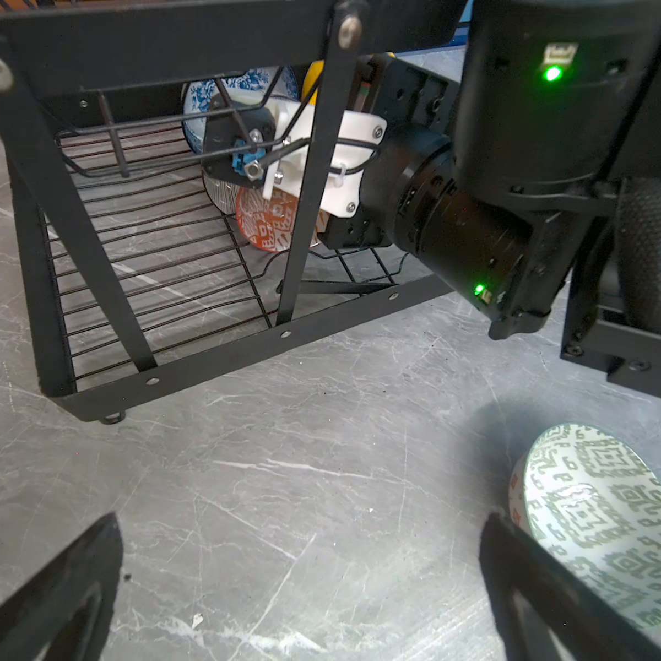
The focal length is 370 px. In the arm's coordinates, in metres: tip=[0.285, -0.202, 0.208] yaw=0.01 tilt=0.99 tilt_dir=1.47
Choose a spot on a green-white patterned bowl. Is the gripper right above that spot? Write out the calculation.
Green-white patterned bowl: at (587, 497)
Going straight down, the gripper lands at: (255, 543)
Offset right in the image ≈ 0.266 m
Offset up in the image ≈ 0.027 m
Image right, in the arm's axes = (cos(yaw), sin(yaw)) = (cos(0.01), sin(0.01)) = (1.000, 0.010)
Image up, in the arm's axes = (-sin(yaw), cos(yaw)) = (-0.010, 1.000)
Move = offset right × image right + offset up × image up = 0.266 × (1.000, 0.010) + 0.027 × (-0.010, 1.000) = (0.266, 0.030) m
Goal = tip + move = (0.285, -0.202) + (0.266, 0.030) = (0.551, -0.172) m
Length of the move = √(0.266² + 0.030²) = 0.268 m
Lined up (within 0.02 m)? 0.268 ≥ 0.02, so no
